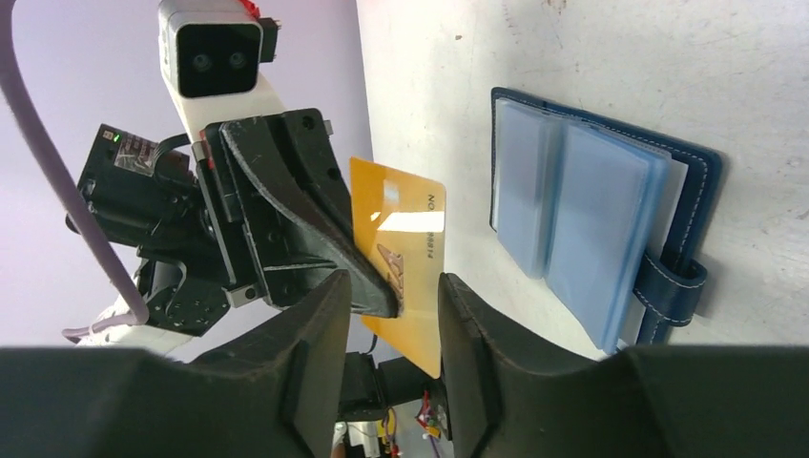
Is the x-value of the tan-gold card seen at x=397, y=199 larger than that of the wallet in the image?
no
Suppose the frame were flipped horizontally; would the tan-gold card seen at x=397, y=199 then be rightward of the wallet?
yes
